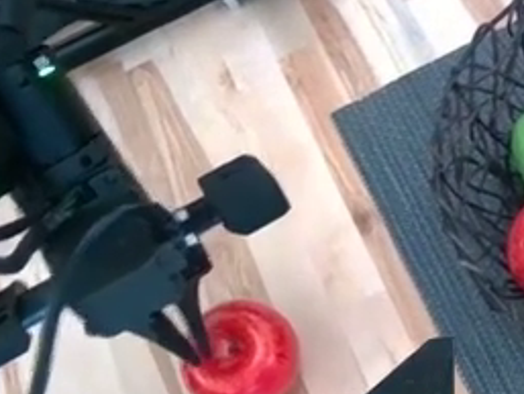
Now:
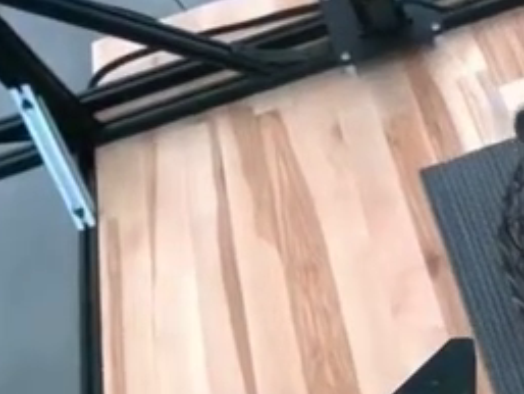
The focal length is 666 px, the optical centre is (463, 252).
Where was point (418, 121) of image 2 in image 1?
[321, 54]
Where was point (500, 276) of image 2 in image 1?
[442, 229]
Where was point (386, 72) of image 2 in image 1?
[274, 0]
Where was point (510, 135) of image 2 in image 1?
[429, 58]
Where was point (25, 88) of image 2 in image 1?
out of view
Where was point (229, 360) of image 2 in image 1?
[145, 368]
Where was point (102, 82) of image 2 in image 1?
out of view
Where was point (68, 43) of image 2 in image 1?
out of view
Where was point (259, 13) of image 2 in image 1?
out of view
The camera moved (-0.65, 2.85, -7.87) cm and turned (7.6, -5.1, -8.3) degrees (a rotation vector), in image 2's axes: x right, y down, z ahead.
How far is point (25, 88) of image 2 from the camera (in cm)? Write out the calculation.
Match in image 1: out of view, so can't triangulate
Depth ≈ 68.1 cm
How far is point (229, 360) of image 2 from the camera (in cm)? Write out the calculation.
Match in image 1: (145, 368)
Lens distortion: small
Without the rotation = (145, 368) rotated by (-7.6, 5.1, 8.3) degrees = (188, 412)
Parallax in y = 412 - 360 = 52 px
Pixels from centre = 412 - 252 = 160 px
Depth = (focal length * move down - pixels from centre * move ahead) / parallax = (666 * 2.85 - 160 * (-7.87)) / 52 = (1898.1 - (-1259.2)) / 52 = 3157.3 / 52 = 60.7 cm
